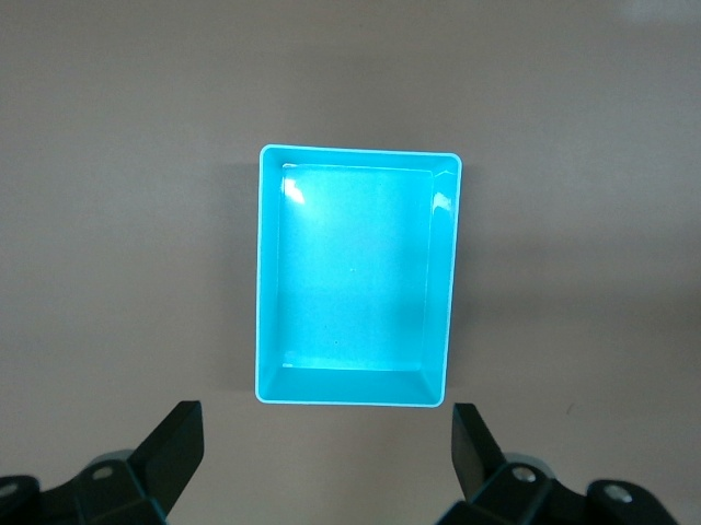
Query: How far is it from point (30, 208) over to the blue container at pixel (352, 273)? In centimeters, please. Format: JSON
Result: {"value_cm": 46.4}
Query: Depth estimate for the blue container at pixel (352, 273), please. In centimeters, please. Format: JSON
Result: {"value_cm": 62.3}
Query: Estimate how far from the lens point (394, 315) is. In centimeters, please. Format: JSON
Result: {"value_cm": 63.4}
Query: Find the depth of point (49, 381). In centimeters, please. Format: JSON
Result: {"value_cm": 62.4}
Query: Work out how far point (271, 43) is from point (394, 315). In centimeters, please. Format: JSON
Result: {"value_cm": 42.2}
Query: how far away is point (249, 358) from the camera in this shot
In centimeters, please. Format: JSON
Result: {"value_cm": 63.4}
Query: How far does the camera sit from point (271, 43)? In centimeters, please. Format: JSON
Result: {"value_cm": 57.9}
